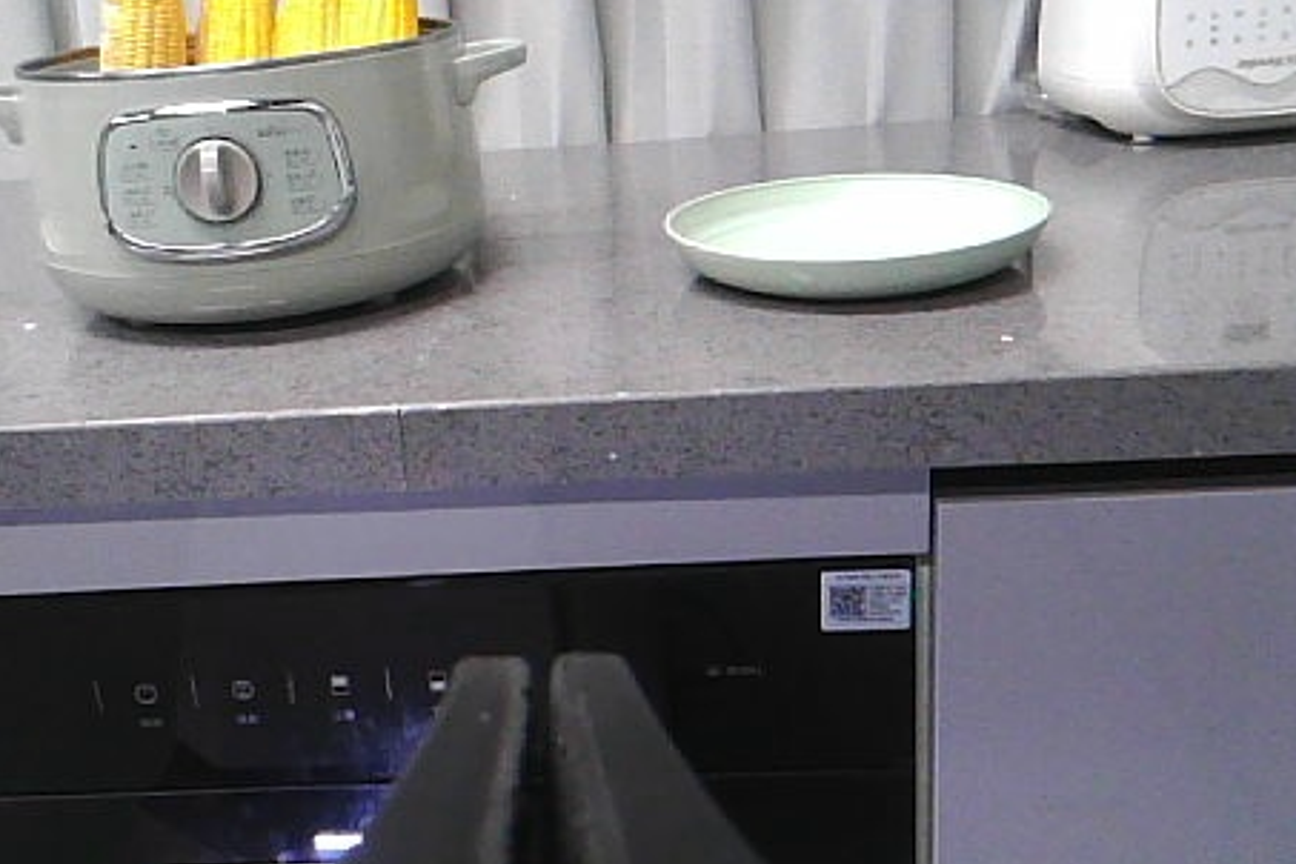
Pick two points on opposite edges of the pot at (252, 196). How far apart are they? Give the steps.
Actual span ~ 12.2 cm
Edges: (242, 65), (263, 316)
Apparent span = sqrt((263 - 242)**2 + (316 - 65)**2) = 252 px
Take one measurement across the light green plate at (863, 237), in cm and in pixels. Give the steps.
Actual span ~ 18.9 cm
Edges: (670, 237), (1037, 237)
Apparent span = 1037 - 670 = 367 px
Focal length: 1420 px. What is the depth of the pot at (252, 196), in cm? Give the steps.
Distance = focal length * actual span / apparent span = 1420 * 12.2 / 252 = 68.7 cm
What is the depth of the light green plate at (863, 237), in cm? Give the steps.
Distance = focal length * actual span / apparent span = 1420 * 18.9 / 367 = 73.1 cm
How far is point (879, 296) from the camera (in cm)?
69.0
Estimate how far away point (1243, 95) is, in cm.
95.5
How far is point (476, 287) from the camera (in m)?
0.79
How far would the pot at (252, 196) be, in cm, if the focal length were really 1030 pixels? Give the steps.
Distance = focal length * actual span / apparent span = 1030 * 12.2 / 252 = 49.9 cm
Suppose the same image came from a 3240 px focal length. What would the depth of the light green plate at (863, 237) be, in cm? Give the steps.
Distance = focal length * actual span / apparent span = 3240 * 18.9 / 367 = 166.9 cm
